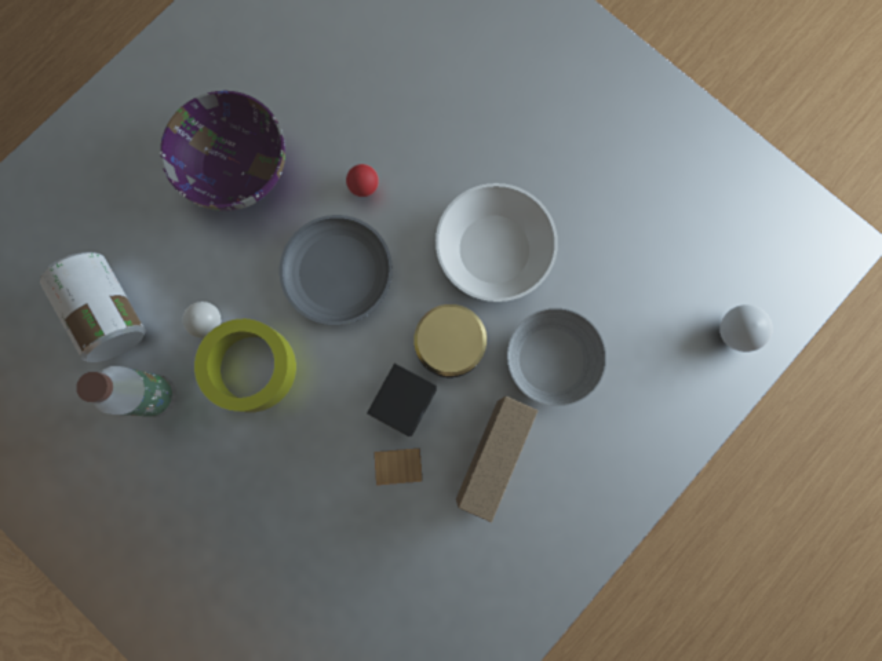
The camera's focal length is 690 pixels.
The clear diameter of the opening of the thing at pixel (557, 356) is 0.111 m.
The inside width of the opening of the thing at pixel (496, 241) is 0.138 m.
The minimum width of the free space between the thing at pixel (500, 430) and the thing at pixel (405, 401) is 0.071 m.
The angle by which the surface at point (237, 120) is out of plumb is 44 deg.
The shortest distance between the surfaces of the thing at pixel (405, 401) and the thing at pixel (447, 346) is 0.016 m.
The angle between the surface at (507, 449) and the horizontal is 0 deg.
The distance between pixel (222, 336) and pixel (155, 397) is 0.098 m.
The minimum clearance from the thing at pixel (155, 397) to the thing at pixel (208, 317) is 0.059 m.
